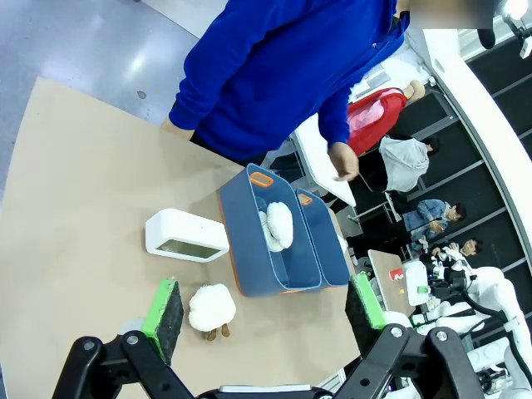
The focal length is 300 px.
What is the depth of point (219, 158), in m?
0.72
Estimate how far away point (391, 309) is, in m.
1.88
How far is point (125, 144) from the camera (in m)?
0.49
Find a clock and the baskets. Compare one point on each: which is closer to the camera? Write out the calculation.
Clock: pixel (184, 234), depth ≈ 42.7 cm
Baskets: pixel (248, 242), depth ≈ 57.7 cm
Comparison: 42.7 < 57.7
Closer: clock
